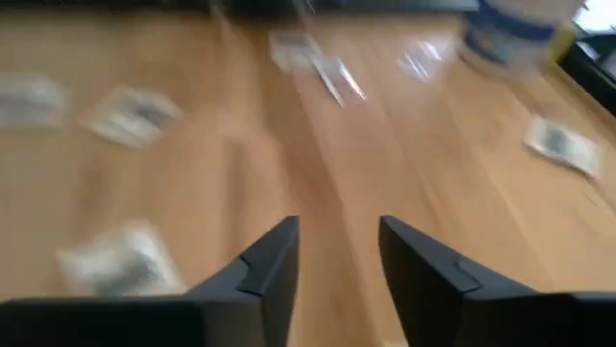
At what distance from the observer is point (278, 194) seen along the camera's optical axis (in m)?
0.235

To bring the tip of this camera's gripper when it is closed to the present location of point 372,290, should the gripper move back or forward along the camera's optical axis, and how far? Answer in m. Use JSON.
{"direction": "forward", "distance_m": 0.089}

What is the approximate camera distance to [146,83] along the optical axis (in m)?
0.296

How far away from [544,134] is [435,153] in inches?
4.92

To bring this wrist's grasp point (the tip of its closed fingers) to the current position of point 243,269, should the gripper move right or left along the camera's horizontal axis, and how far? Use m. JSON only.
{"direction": "left", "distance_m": 0.025}

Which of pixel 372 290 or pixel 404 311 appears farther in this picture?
pixel 372 290

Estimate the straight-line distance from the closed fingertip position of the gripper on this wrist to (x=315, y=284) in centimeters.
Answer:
10.2

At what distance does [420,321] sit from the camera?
7.5 centimetres

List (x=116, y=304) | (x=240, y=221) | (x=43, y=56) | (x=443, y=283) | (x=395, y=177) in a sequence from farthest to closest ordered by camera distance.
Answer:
(x=43, y=56), (x=395, y=177), (x=240, y=221), (x=443, y=283), (x=116, y=304)

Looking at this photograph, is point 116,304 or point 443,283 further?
point 443,283

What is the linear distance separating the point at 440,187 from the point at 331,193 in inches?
3.57

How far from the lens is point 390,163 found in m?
0.264

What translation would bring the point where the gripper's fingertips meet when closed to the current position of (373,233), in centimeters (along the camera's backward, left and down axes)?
(-11.4, -3.5, 2.4)

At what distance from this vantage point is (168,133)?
0.262 m

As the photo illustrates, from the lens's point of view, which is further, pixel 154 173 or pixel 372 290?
pixel 154 173

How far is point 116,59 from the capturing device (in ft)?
1.034

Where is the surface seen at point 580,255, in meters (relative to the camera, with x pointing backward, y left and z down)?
(-0.228, -0.200, 0.060)

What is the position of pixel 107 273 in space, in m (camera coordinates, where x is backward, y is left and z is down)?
(-0.189, 0.124, 0.060)

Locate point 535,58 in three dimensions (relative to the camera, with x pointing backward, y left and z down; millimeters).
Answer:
(-332, -243, -125)

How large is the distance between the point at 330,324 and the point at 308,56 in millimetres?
275

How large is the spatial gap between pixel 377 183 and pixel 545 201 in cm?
14.1

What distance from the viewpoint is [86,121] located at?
26.0 centimetres

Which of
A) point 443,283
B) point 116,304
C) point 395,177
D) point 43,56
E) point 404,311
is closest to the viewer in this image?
point 116,304

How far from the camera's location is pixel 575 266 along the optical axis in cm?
22.3

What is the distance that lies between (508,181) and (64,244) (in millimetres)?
335

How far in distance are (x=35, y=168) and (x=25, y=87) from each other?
102 mm

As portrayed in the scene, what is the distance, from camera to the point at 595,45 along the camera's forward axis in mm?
371
